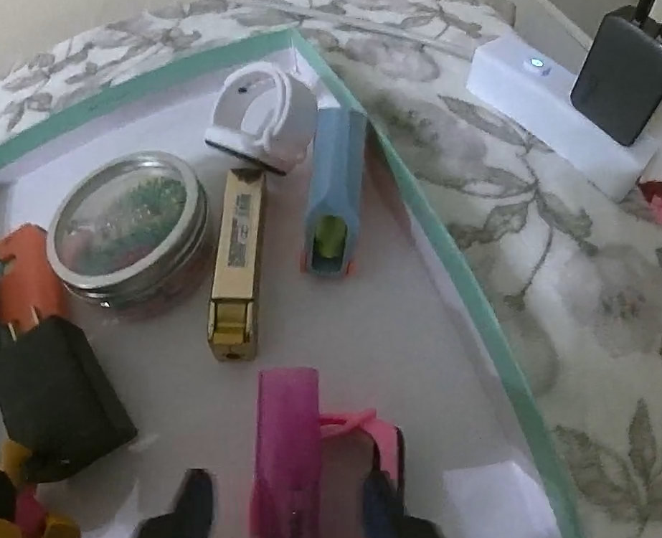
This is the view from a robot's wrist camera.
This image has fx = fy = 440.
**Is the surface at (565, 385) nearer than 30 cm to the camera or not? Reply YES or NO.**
YES

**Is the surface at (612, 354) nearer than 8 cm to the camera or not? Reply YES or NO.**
NO

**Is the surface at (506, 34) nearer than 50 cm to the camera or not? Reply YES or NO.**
YES

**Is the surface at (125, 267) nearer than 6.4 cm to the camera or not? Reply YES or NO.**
NO

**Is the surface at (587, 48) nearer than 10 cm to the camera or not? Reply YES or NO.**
NO

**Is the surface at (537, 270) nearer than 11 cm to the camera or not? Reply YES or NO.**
NO

